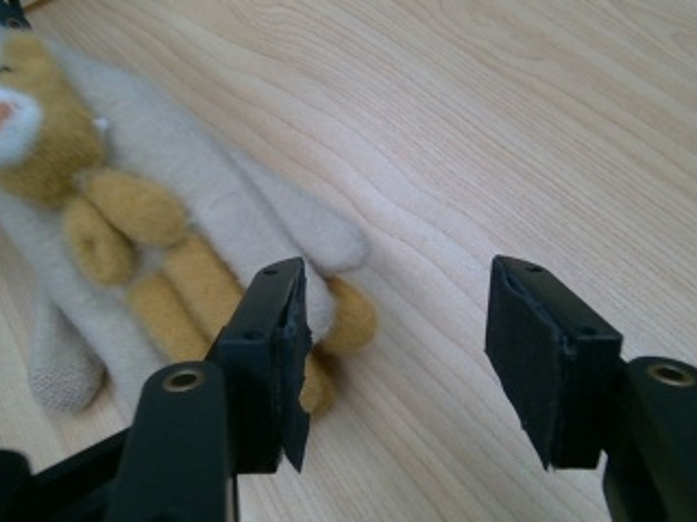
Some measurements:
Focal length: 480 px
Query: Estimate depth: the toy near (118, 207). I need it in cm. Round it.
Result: 14
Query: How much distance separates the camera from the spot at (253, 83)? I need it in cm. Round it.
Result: 25
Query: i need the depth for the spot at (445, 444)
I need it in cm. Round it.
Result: 16
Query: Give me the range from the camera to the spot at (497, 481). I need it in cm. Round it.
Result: 15
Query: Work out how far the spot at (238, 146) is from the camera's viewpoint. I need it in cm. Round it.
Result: 23
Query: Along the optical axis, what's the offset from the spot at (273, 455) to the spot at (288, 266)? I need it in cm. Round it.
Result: 3
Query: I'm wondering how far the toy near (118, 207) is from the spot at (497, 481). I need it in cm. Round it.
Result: 15
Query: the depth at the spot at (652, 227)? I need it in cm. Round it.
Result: 19
